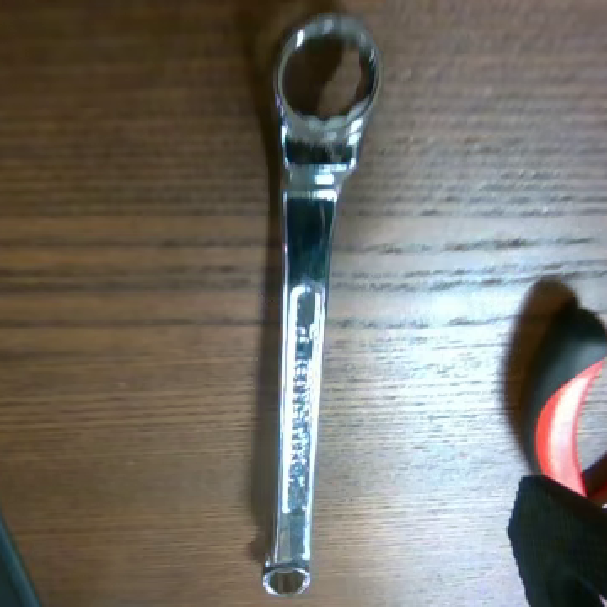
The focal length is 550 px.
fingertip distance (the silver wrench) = 6.4 centimeters
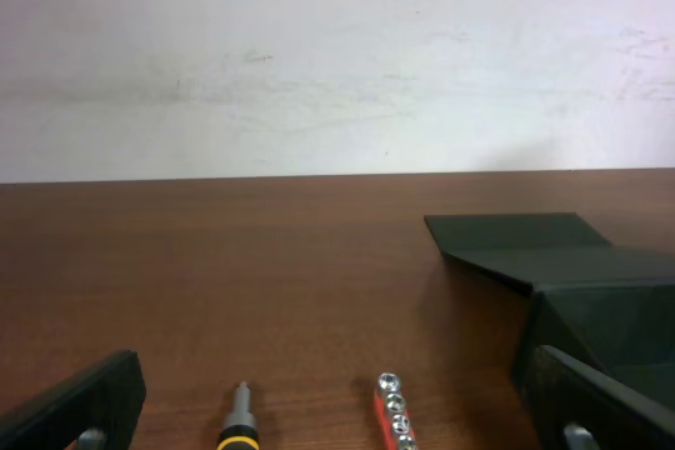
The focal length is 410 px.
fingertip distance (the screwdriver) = 18.3 centimeters
